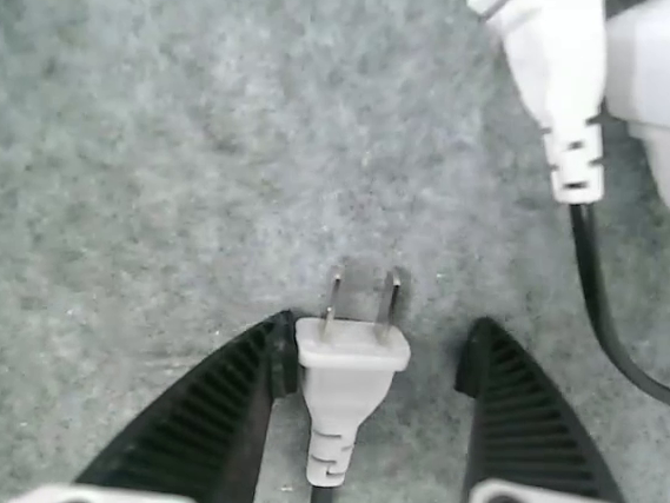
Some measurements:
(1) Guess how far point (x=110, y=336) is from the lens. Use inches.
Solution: About 5.1 inches.
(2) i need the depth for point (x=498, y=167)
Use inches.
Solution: I'd say 5.1 inches.
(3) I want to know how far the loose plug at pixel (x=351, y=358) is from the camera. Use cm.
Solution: About 12.5 centimeters.
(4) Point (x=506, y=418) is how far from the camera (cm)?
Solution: Close to 9.6 centimeters.
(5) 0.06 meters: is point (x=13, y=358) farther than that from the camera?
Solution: Yes.
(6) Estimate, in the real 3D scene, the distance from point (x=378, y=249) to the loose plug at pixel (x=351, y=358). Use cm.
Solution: roughly 2.7 centimeters
